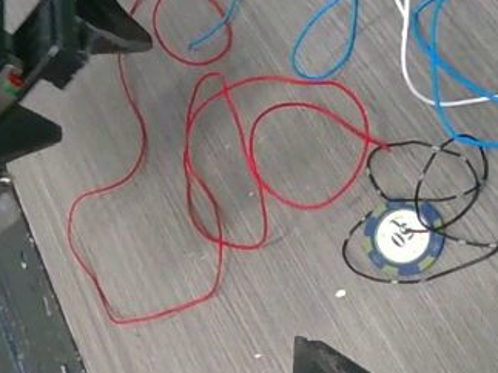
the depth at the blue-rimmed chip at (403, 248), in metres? 0.34m from the camera.
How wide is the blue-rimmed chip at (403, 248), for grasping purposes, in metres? Around 0.04m, I'd say.
